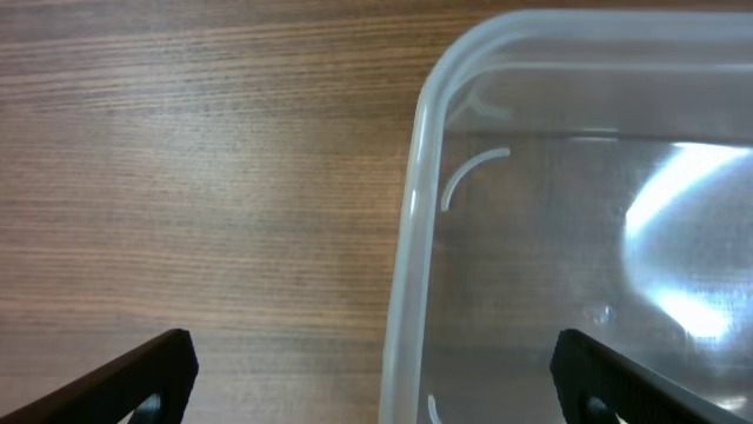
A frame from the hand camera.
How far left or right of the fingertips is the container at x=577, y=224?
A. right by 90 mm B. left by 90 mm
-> A.
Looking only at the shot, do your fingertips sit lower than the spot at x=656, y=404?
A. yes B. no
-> B.
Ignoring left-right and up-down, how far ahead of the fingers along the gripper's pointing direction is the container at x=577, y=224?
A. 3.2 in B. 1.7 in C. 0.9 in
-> A.
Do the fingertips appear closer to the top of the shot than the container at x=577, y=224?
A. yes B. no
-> B.
